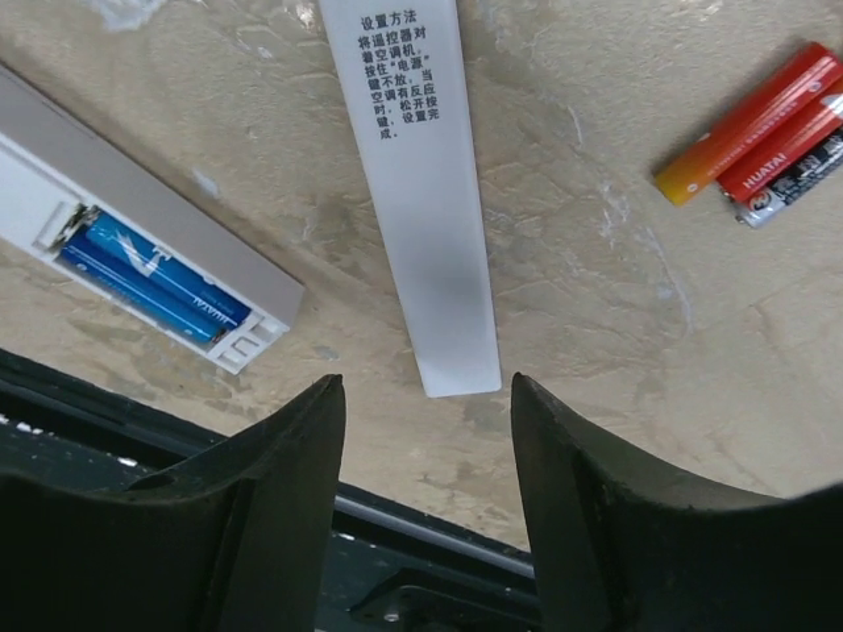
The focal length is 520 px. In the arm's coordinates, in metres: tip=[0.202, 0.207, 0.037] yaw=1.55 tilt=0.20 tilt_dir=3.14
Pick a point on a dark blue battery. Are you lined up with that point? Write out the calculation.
Dark blue battery: pixel (109, 233)
Where the gripper would land: (428, 324)
Error right in the picture ≈ -0.077 m
Error up in the picture ≈ 0.046 m
Picture right, in the arm's axes = (cos(yaw), sin(yaw)) = (cos(1.55), sin(1.55)) = (0.021, 1.000)
Picture up, in the arm's axes = (-sin(yaw), cos(yaw)) = (-1.000, 0.021)
Move = error right × picture right + error up × picture up = -0.077 × (0.021, 1.000) + 0.046 × (-1.000, 0.021) = (-0.048, -0.076) m
New position = tip + move = (0.202, 0.207) + (-0.048, -0.076) = (0.154, 0.131) m
Distance to move = √((-0.048)² + (-0.076)²) = 0.090 m
Lined up (within 0.02 m)? 0.090 ≥ 0.02, so no
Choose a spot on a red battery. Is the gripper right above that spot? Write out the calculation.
Red battery: pixel (814, 121)
Where the gripper would land: (428, 324)
Error right in the picture ≈ 0.091 m
Error up in the picture ≈ 0.071 m
Picture right, in the arm's axes = (cos(yaw), sin(yaw)) = (cos(1.55), sin(1.55)) = (0.021, 1.000)
Picture up, in the arm's axes = (-sin(yaw), cos(yaw)) = (-1.000, 0.021)
Move = error right × picture right + error up × picture up = 0.091 × (0.021, 1.000) + 0.071 × (-1.000, 0.021) = (-0.069, 0.092) m
New position = tip + move = (0.202, 0.207) + (-0.069, 0.092) = (0.133, 0.299) m
Distance to move = √((-0.069)² + 0.092²) = 0.115 m
Lined up (within 0.02 m)? 0.115 ≥ 0.02, so no
